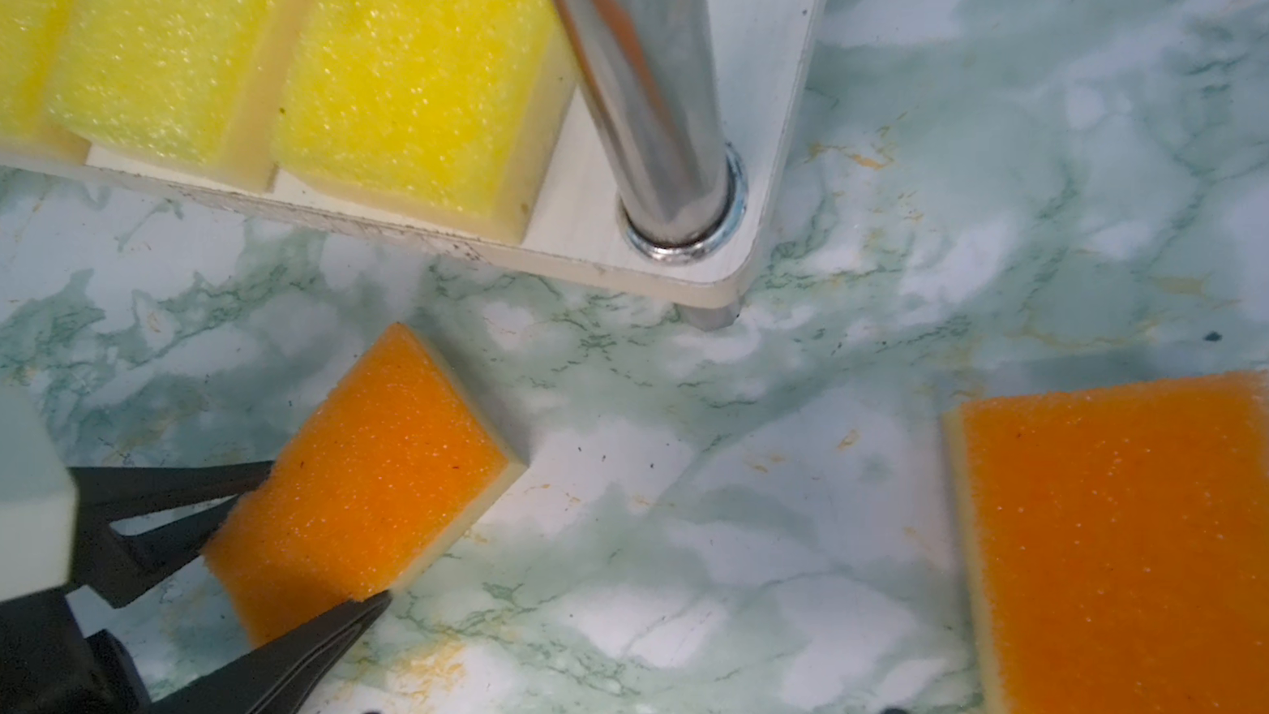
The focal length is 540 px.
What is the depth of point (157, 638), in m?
0.236
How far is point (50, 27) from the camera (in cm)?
17.6
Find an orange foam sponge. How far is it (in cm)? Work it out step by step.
Position in the image: (394, 465)
Edge pixels: (241, 619), (463, 393)
Size in the image = √((463 - 241)² + (619 - 393)²) = 317 px
Real size ≈ 11.7 cm
Depth = focal length · real size / size in the image = 540 · 11.7 / 317 = 19.9 cm
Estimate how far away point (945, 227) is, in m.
0.176
